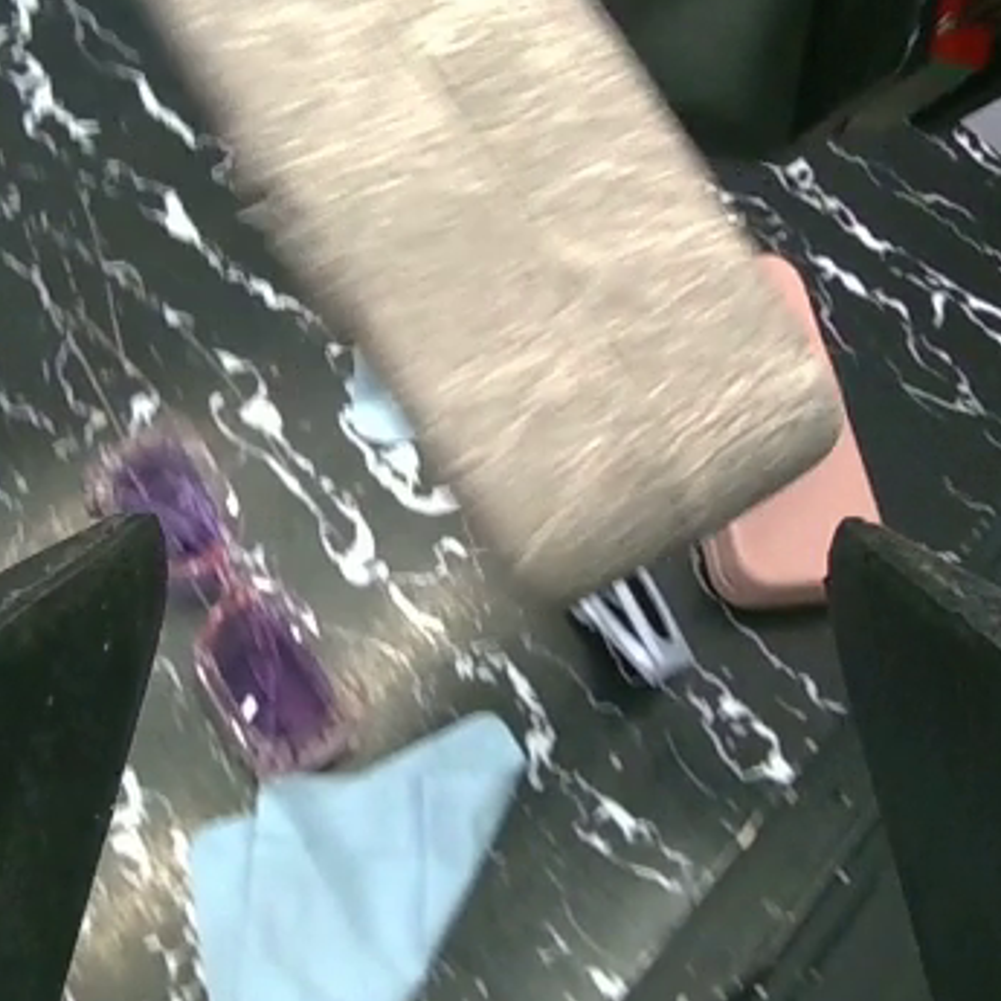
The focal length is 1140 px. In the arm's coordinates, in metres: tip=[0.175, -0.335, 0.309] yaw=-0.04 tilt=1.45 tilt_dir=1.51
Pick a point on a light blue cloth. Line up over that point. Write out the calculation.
Light blue cloth: at (329, 892)
Where the gripper would land: (495, 548)
Gap right in the picture: about -0.002 m
Gap up in the picture: about 0.005 m, ignoring height (the point only appears below the landing spot because of the viewpoint)
Picture right, in the arm's axes = (cos(yaw), sin(yaw)) = (cos(-0.04), sin(-0.04)) = (0.999, -0.040)
Picture up, in the arm's axes = (-sin(yaw), cos(yaw)) = (0.040, 0.999)
Move = gap right * picture right + gap up * picture up = -0.002 * (0.999, -0.040) + 0.005 * (0.040, 0.999) = (-0.002, 0.005) m
New position = tip + move = (0.175, -0.335) + (-0.002, 0.005) = (0.173, -0.330) m
Distance to move = sqrt((-0.002)^2 + 0.005^2) = 0.005 m
Lined up before moving (within 0.02 m)? 0.005 < 0.02, so yes
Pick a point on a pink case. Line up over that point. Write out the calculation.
Pink case: at (767, 561)
Where the gripper would land: (495, 548)
Gap right in the picture: about 0.158 m
Gap up in the picture: about 0.129 m
Picture right, in the arm's axes = (cos(yaw), sin(yaw)) = (cos(-0.04), sin(-0.04)) = (0.999, -0.040)
Picture up, in the arm's axes = (-sin(yaw), cos(yaw)) = (0.040, 0.999)
Move = gap right * picture right + gap up * picture up = 0.158 * (0.999, -0.040) + 0.129 * (0.040, 0.999) = (0.163, 0.123) m
New position = tip + move = (0.175, -0.335) + (0.163, 0.123) = (0.338, -0.212) m
Distance to move = sqrt(0.163^2 + 0.123^2) = 0.204 m
Lined up before moving (within 0.02 m)? 0.204 >= 0.02, so no
